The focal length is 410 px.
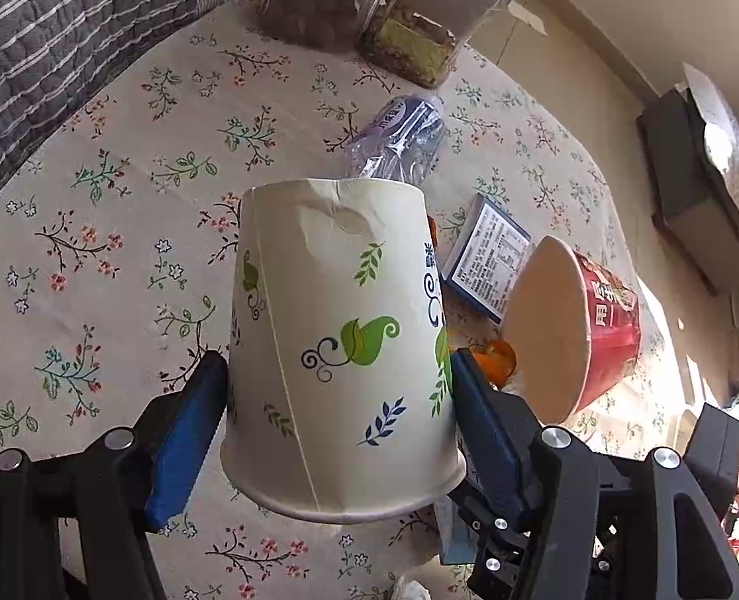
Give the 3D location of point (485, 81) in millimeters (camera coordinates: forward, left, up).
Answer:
(400, -135, 241)

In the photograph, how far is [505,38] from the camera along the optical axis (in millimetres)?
965

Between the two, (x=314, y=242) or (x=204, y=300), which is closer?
(x=314, y=242)

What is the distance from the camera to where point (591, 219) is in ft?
1.351

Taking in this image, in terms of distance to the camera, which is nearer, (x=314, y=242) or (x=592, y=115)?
(x=314, y=242)

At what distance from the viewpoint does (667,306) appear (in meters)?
0.955

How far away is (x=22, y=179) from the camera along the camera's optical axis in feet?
0.610

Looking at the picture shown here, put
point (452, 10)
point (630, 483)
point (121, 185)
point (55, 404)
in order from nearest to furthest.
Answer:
point (630, 483) → point (55, 404) → point (121, 185) → point (452, 10)

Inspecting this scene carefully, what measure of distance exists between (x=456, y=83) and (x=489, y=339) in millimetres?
265

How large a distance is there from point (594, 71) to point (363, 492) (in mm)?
1655

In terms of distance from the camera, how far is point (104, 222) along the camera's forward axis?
21.0 centimetres

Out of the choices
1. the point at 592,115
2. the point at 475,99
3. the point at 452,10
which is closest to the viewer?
the point at 452,10

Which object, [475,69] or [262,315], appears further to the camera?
[475,69]

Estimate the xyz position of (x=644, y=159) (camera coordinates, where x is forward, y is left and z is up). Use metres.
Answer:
(1.149, -0.992, 0.460)

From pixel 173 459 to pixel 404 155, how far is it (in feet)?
0.786

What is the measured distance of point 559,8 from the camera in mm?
1217

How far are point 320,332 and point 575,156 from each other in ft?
1.552

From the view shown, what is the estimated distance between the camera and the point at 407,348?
0.311 ft

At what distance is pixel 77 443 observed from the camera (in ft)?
0.578

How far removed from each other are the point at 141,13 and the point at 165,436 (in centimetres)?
30.8

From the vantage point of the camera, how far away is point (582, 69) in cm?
114.0

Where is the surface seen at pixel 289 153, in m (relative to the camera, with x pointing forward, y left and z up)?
(0.276, 0.057, 0.105)

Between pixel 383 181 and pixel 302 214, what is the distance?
0.071ft
